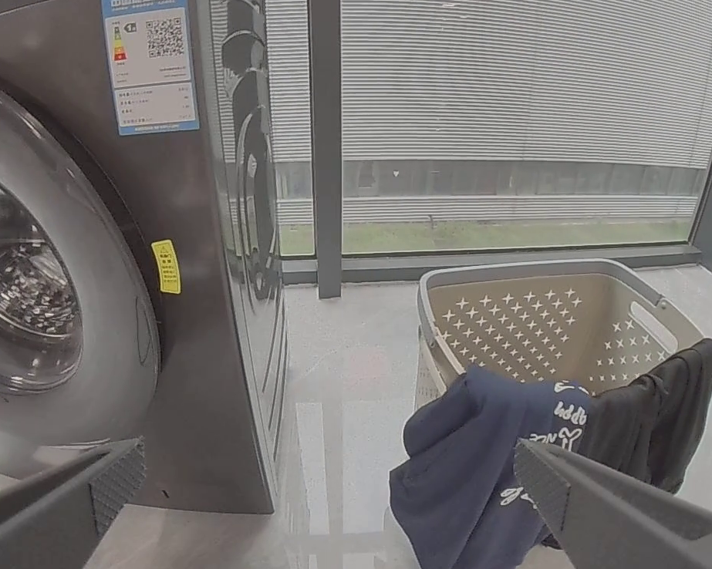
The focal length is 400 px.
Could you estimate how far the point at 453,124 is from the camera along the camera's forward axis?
1.07 meters

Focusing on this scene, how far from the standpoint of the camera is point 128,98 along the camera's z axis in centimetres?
25.3

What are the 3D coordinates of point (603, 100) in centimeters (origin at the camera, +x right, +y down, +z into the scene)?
(78.3, -55.0, 106.9)

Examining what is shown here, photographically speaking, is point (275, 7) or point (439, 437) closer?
point (439, 437)

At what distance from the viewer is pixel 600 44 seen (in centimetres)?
97.3

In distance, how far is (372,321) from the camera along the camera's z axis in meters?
1.06

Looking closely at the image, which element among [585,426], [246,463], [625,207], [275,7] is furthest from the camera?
[625,207]

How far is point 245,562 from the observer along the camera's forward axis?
538mm

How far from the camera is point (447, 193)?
3.892 ft

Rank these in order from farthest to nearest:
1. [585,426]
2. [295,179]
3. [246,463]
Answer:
[295,179] > [246,463] > [585,426]

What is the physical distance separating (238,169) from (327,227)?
65.5 cm

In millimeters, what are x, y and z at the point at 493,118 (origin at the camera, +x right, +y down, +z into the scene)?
(403, -471, 1074)

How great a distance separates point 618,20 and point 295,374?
1347 millimetres

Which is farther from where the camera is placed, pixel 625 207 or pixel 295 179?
pixel 625 207

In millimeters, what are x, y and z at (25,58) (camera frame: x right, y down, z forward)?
(-257, -173, 222)

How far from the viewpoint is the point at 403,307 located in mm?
1117

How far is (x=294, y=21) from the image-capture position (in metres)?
0.83

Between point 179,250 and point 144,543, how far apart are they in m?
0.53

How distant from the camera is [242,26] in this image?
36.1cm

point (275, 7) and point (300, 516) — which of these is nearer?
point (300, 516)

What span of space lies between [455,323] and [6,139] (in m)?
0.62

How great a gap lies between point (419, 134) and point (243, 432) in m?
0.92

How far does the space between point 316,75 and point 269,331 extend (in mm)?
586
